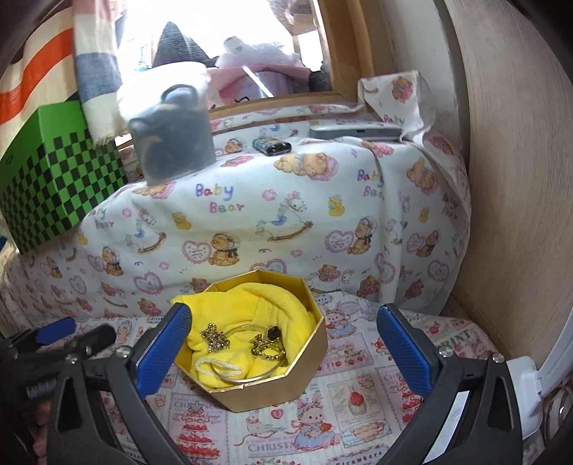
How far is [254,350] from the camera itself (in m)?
0.154

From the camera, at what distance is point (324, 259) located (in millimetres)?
208

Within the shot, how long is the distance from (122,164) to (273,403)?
0.327 metres

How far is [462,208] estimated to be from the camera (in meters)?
0.177

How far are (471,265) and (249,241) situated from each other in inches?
9.55

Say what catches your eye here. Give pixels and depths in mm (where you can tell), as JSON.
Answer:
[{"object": "thin bangle", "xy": [247, 376]}, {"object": "bear-print sheet", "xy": [287, 200], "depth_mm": 168}, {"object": "grey plastic tub", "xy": [172, 143], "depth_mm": 156}, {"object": "yellow cloth", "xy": [257, 304], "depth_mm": 197}, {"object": "gold hexagonal box", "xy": [272, 390], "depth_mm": 113}, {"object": "dark-stone ring", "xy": [269, 339]}]

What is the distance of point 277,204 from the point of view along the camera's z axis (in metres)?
0.169

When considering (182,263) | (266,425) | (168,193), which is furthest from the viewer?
(182,263)

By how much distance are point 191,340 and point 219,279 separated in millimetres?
69

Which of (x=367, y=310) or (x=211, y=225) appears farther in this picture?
(x=367, y=310)

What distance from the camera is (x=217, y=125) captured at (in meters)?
0.233

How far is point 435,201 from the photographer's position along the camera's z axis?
19.0 centimetres

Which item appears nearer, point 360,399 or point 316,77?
point 360,399

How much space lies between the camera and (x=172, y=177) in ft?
0.553

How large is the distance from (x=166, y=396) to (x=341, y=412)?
0.474ft

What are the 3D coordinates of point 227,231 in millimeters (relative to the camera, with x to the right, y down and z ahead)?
(-49, -8, 181)

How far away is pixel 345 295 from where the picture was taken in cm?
22.5

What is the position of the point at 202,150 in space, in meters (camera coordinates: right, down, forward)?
(-0.075, -0.082, 0.177)
